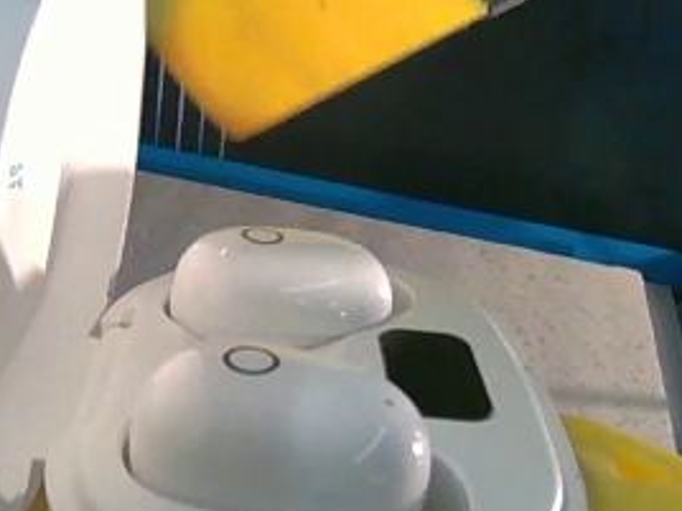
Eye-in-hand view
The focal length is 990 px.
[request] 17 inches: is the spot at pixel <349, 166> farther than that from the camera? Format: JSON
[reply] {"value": true}
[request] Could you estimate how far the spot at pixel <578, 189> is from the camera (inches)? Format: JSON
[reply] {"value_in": 29.1}
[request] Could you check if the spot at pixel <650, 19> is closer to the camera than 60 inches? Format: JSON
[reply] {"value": true}
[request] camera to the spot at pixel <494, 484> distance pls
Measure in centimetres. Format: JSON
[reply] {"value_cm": 7.0}
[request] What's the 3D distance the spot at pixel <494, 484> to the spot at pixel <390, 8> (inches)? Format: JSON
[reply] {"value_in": 3.2}
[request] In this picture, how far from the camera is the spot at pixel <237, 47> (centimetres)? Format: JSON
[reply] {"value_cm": 11.6}
